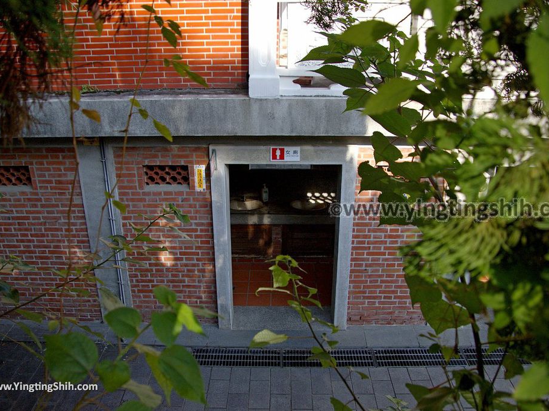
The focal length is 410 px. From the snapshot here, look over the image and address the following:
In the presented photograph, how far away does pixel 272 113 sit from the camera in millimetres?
4488

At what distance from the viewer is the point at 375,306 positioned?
18.0 feet

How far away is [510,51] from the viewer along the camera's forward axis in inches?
35.7

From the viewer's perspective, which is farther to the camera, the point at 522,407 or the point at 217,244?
the point at 217,244

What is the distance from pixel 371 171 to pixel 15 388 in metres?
5.23

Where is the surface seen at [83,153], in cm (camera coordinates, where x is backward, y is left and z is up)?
(-482, 223, 61)

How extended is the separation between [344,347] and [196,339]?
1.92 metres

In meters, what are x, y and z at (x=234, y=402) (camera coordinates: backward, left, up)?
(-4.49, 0.44, -2.14)

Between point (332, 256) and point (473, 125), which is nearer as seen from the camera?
point (473, 125)

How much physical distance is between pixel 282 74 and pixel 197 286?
2898mm

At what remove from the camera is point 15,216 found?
5.17 meters

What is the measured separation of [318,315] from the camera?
5.85 m

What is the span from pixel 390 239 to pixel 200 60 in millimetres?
3109

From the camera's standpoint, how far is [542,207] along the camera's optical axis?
0.75 meters

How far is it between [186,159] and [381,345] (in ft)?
11.2

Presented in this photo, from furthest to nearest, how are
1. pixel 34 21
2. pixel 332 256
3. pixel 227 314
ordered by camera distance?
pixel 332 256 → pixel 227 314 → pixel 34 21

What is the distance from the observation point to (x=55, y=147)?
4847 mm

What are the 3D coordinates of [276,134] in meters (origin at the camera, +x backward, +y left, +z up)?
(-4.57, -0.02, 0.78)

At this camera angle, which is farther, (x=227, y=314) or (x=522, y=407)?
(x=227, y=314)

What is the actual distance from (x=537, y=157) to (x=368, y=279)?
485cm

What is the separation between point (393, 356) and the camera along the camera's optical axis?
5124 mm

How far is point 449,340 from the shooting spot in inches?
195

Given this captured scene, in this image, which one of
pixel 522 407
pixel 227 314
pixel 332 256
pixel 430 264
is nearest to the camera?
pixel 522 407
